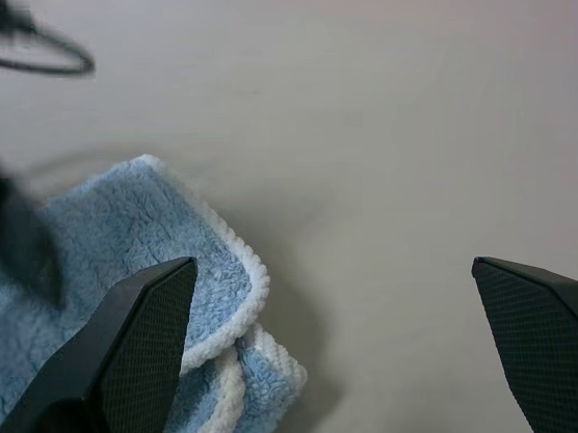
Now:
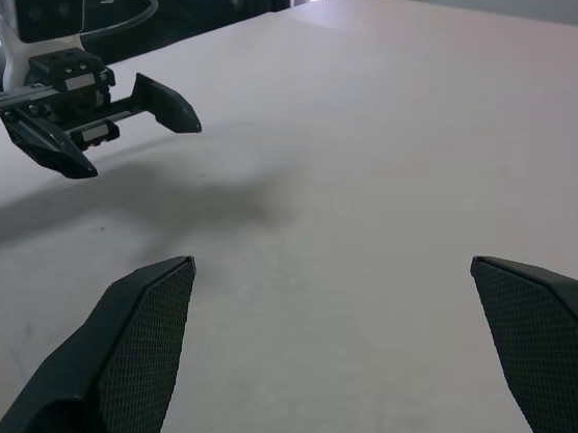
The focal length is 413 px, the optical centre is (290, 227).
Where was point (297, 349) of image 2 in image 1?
hidden
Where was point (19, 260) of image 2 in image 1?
out of view
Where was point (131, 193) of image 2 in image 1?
out of view
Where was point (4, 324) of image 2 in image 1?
out of view
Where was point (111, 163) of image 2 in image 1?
out of view
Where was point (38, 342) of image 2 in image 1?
out of view
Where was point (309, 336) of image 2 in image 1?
hidden
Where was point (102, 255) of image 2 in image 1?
out of view
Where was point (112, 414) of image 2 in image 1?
on the gripper
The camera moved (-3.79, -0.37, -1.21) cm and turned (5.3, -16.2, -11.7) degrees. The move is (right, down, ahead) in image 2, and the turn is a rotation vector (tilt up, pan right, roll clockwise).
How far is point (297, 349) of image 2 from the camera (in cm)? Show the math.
In image 1: hidden, so can't triangulate
Depth by eye ~ 21.7 cm
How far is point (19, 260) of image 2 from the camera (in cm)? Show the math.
In image 1: out of view, so can't triangulate
Depth by eye ~ 29.1 cm
